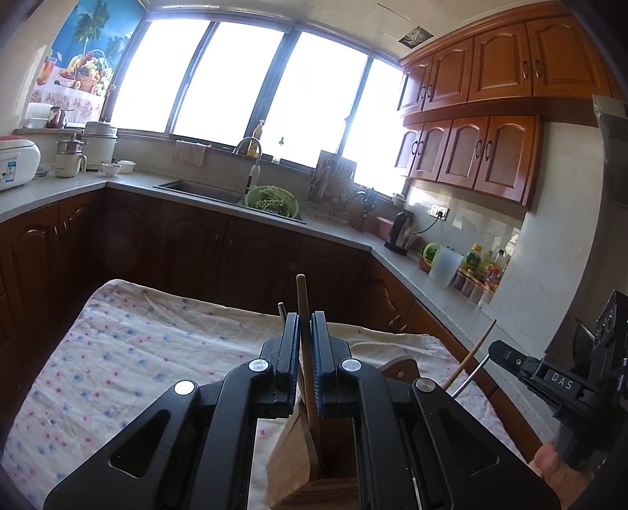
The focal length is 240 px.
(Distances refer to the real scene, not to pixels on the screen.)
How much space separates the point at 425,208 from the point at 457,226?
401mm

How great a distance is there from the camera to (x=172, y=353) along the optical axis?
300 mm

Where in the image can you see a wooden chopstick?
[302, 314]

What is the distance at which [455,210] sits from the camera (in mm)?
1321

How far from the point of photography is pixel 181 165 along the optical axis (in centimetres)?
140.9

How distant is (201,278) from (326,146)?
4.230ft

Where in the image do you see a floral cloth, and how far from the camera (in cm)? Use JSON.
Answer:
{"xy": [130, 353], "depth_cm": 26.1}

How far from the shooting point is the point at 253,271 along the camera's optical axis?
118.2cm

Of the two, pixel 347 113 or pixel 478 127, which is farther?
pixel 347 113

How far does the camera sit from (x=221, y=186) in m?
1.503

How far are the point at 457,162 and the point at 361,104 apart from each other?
3.272 feet

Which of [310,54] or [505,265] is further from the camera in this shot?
[310,54]

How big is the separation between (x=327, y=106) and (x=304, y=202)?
0.818 meters

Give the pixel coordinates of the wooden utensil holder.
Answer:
[314,467]

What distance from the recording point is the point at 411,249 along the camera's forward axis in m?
1.574

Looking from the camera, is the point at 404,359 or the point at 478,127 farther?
the point at 478,127

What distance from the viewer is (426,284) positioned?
87.8 cm

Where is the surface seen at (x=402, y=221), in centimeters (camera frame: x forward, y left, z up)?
(124.7, -55.3, 19.6)

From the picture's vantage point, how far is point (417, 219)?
1.703m

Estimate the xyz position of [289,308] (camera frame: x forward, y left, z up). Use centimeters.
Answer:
(128.6, 6.9, -27.2)
